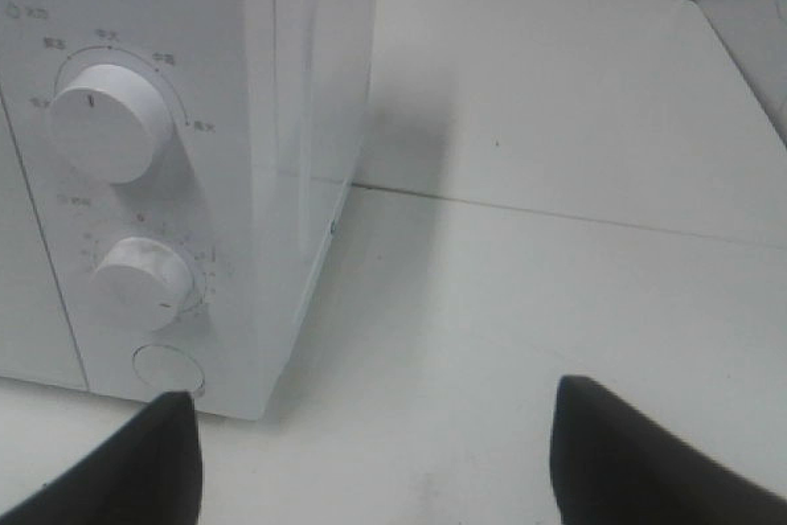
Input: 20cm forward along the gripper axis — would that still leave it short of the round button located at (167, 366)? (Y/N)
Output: N
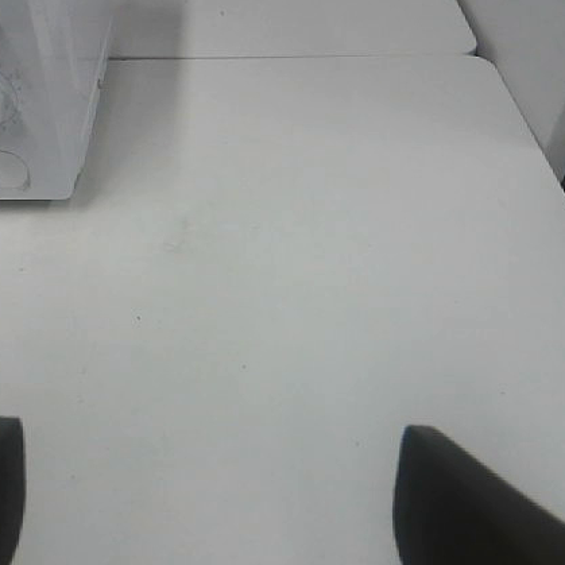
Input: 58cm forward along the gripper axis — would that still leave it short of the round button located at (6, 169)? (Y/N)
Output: N
